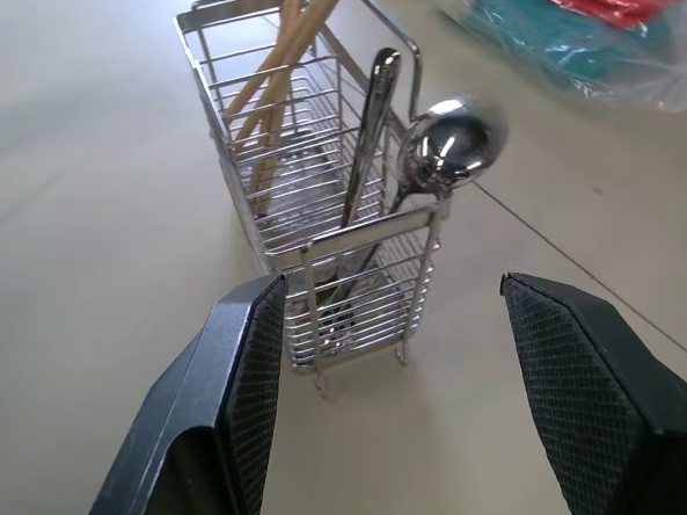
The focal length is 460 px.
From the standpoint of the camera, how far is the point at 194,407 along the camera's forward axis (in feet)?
0.20

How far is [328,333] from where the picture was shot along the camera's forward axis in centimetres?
24.0

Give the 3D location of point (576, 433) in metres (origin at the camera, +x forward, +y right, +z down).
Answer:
(0.073, 0.037, 0.028)

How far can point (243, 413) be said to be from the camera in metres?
0.07

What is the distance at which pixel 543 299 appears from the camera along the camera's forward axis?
3.35 inches

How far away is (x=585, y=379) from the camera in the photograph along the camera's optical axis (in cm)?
7.0

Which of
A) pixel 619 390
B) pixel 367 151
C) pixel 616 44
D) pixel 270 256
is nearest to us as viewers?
pixel 619 390

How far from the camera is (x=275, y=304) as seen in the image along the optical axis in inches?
3.43

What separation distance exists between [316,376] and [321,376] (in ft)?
0.06

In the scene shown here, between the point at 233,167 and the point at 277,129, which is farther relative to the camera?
the point at 277,129

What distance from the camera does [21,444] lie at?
10.44 inches

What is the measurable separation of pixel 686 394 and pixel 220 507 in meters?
0.07

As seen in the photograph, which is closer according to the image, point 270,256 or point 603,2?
point 270,256

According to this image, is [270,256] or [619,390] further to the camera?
[270,256]

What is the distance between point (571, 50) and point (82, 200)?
45.7 cm

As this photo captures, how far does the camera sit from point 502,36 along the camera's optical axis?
46.1 centimetres

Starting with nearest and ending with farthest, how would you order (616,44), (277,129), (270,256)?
(270,256) → (277,129) → (616,44)

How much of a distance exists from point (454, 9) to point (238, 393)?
0.52 meters

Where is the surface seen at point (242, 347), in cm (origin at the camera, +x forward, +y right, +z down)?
(6.8, -1.5, 1.4)

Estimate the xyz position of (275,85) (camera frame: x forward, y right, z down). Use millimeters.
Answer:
(297, -45, -113)

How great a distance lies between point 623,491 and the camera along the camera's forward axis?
0.204 ft

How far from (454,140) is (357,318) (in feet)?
0.32

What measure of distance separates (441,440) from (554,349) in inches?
7.44
